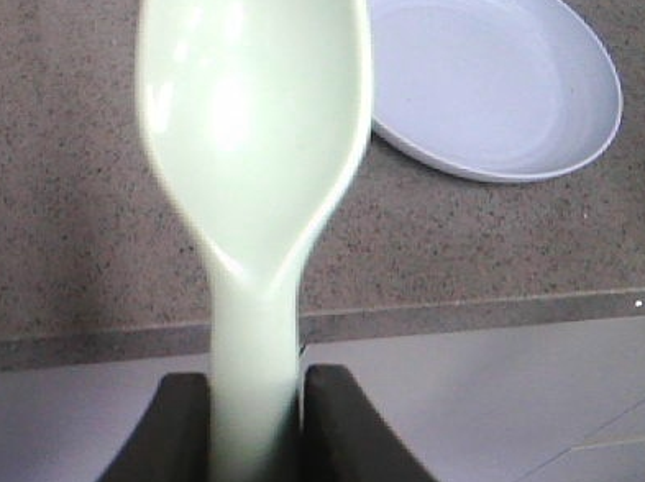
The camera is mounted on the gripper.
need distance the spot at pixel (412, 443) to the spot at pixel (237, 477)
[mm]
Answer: around 701 mm
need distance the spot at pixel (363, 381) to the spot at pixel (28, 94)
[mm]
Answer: around 304 mm
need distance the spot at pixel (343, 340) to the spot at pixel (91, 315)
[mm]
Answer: around 158 mm
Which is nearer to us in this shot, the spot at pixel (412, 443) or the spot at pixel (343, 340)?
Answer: the spot at pixel (343, 340)
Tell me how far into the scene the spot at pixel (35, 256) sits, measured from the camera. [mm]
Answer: around 440 mm
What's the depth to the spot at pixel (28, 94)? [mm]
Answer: around 499 mm
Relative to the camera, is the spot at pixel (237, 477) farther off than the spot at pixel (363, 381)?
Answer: no
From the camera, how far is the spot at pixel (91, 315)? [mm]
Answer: around 429 mm
